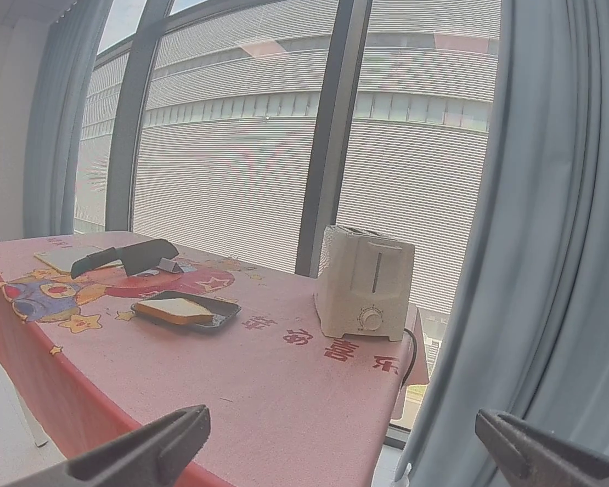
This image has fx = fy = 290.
**Give an estimate of the distance between pixel (x=531, y=249) and pixel (x=376, y=64).
A: 1.675 m
B: 1.196 m
C: 0.609 m
D: 0.854 m**
D: 0.854 m

**Compute the norm of the vector from pixel (x=158, y=327) to pixel (x=141, y=324).
A: 0.058 m
B: 0.014 m
C: 0.028 m**
C: 0.028 m

**depth of pixel (x=531, y=249)
A: 4.385 m
B: 2.224 m
C: 1.128 m
D: 0.572 m**
D: 0.572 m

